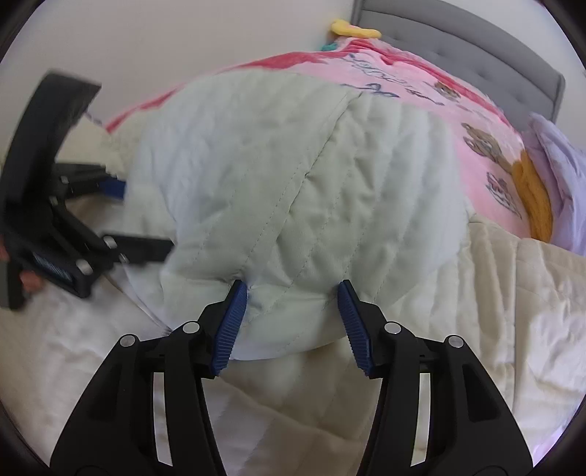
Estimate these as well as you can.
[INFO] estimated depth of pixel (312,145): 12.0 centimeters
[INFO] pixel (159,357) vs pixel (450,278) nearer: Pixel (159,357)
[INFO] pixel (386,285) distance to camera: 11.7 centimeters
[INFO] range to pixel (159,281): 12.0 centimeters
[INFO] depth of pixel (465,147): 33.8 centimeters
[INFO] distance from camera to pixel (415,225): 11.8 centimeters
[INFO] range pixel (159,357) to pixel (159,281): 7.2 centimeters
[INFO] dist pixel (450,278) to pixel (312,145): 14.0 centimeters
